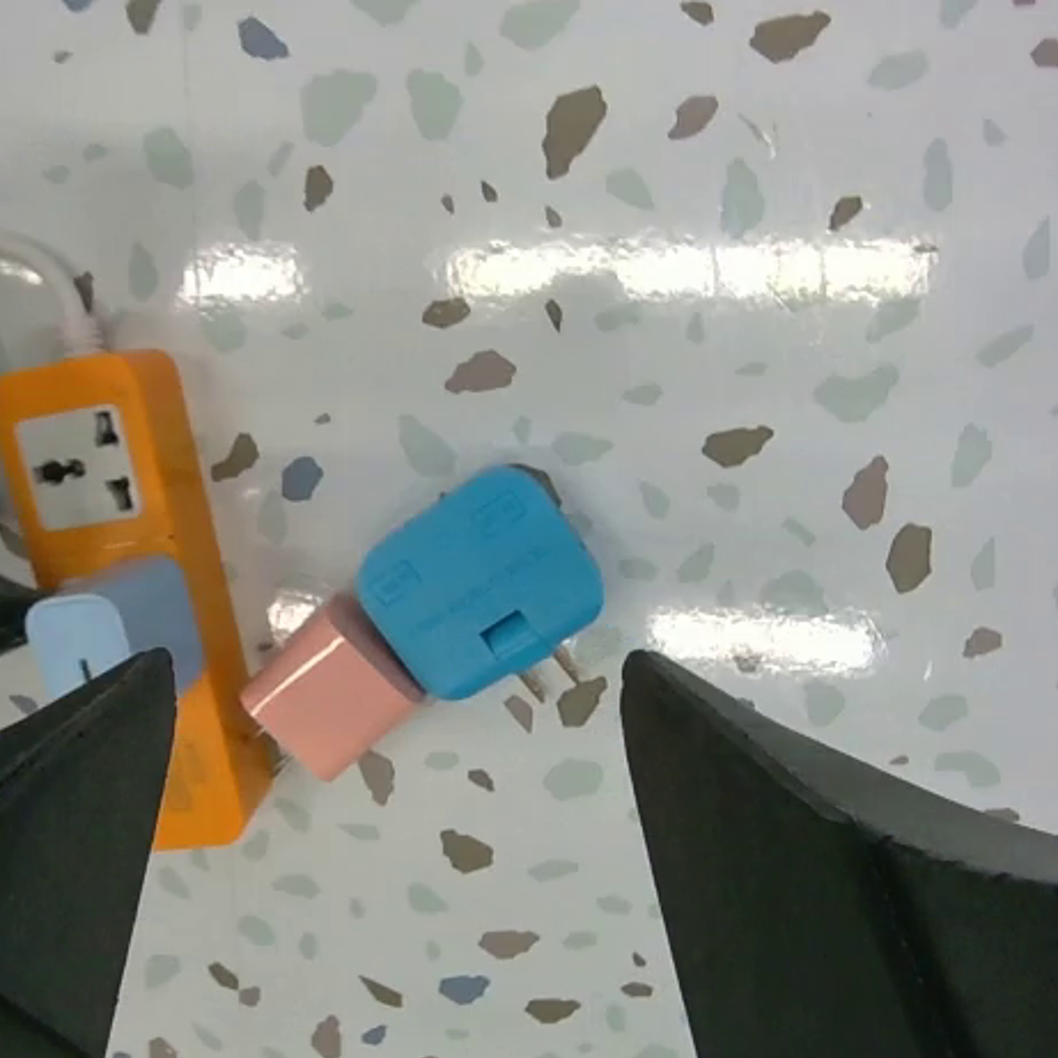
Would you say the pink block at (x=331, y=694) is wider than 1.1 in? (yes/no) yes
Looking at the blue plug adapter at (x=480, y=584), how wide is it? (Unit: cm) 6.5 cm wide.
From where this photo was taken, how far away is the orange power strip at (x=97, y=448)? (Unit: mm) The orange power strip at (x=97, y=448) sits about 262 mm away.
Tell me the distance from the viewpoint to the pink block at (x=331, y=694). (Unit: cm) Around 27.6 cm.
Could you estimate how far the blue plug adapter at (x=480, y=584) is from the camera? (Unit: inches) Roughly 10.6 in from the viewpoint.
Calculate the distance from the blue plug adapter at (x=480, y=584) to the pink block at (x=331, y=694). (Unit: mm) Estimated: 56 mm.
